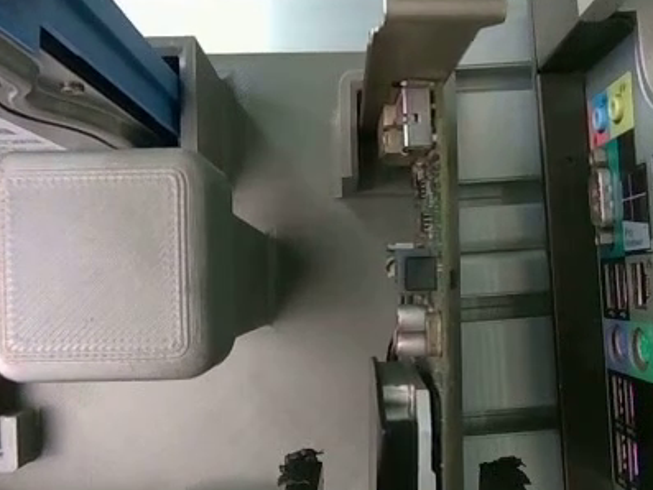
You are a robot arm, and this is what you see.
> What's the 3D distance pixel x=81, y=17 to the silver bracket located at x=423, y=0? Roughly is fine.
approx 6cm
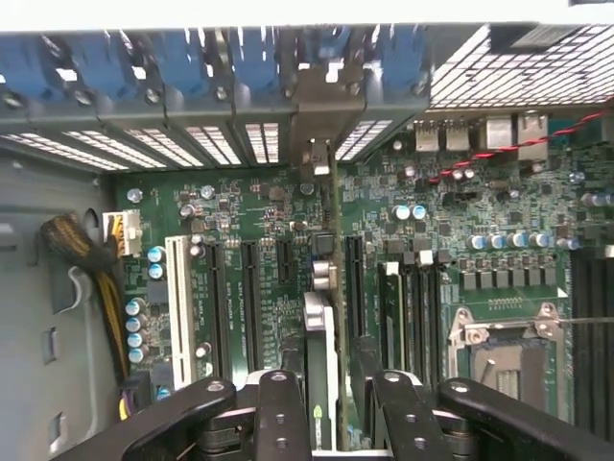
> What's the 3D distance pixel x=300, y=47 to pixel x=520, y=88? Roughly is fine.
approx 12cm
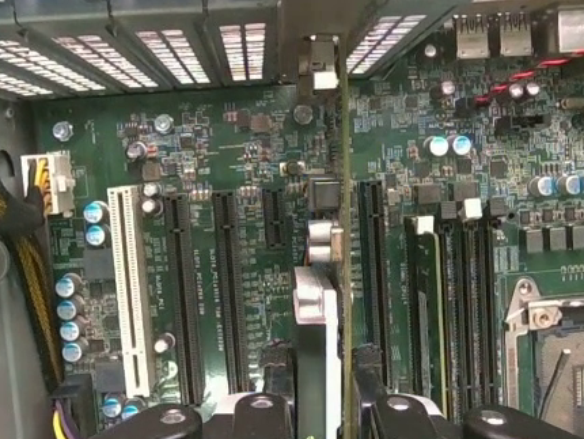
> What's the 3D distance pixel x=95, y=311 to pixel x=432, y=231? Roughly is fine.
approx 14cm
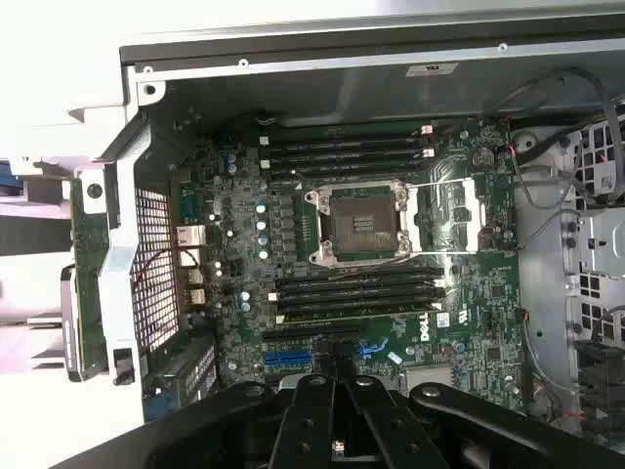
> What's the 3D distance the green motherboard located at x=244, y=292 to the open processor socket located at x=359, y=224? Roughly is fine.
approx 12cm
